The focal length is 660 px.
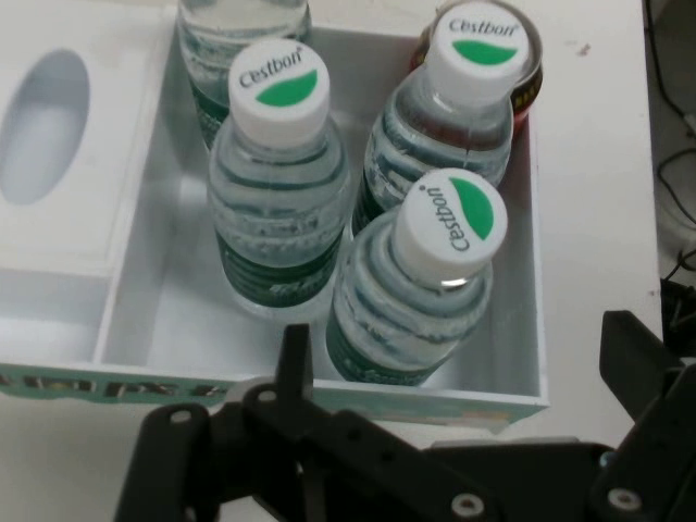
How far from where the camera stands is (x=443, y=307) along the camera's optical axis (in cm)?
22.3

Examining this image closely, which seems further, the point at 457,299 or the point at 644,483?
the point at 457,299

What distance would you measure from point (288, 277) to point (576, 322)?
0.614 ft

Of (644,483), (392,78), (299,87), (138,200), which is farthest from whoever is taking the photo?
(392,78)

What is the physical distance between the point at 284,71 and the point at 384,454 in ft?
0.45

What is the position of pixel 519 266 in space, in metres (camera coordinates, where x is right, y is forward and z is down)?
(0.086, 0.331, 0.004)

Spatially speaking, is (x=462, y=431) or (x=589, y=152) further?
(x=589, y=152)

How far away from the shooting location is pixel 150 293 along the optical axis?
345 millimetres

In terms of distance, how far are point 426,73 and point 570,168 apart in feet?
0.73

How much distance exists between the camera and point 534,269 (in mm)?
310

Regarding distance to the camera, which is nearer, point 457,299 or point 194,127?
point 457,299

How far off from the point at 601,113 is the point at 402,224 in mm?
307

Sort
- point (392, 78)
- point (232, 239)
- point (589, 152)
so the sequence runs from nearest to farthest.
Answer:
point (232, 239)
point (392, 78)
point (589, 152)

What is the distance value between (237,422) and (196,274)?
247mm

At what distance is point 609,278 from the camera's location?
1.309ft

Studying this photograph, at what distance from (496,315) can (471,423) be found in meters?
0.06

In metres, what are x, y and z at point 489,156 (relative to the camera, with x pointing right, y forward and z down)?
(0.055, 0.257, -0.041)

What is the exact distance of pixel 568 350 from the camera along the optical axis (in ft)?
1.24

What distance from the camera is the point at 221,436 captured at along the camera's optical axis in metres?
0.13

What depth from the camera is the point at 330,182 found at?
246 millimetres

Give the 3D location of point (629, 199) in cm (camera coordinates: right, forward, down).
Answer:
(17.8, 42.2, -3.8)

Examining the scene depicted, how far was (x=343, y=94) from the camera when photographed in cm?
40.1

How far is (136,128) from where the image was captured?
0.32 meters
